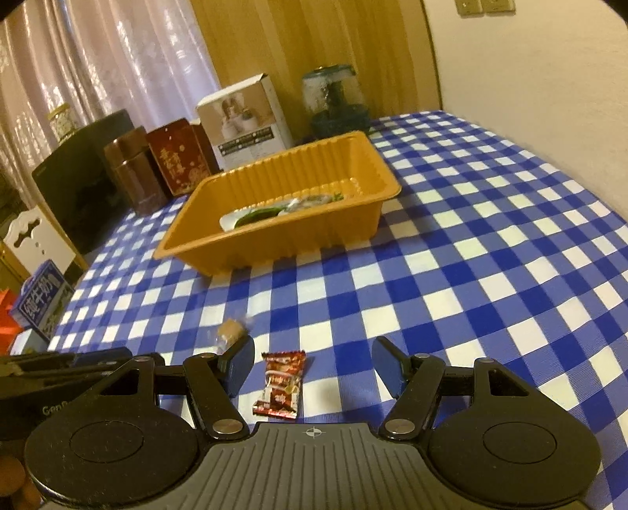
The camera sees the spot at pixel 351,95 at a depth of 0.495 m.
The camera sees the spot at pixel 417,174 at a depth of 0.400 m.
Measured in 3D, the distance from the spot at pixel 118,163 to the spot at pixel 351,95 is 0.509 m.
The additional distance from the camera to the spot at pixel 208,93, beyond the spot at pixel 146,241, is 0.714 m.
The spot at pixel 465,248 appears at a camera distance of 0.267 m.
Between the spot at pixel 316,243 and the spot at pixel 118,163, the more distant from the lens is the spot at pixel 118,163.
